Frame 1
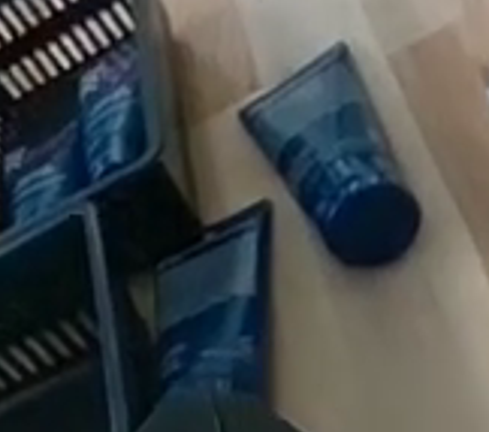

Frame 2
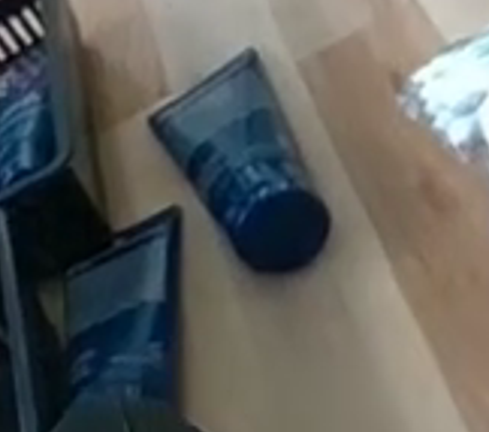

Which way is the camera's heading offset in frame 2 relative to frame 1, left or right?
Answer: Right
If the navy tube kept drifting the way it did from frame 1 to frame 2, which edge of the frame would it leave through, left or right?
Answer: Left
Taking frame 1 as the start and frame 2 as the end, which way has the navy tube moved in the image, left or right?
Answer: Left
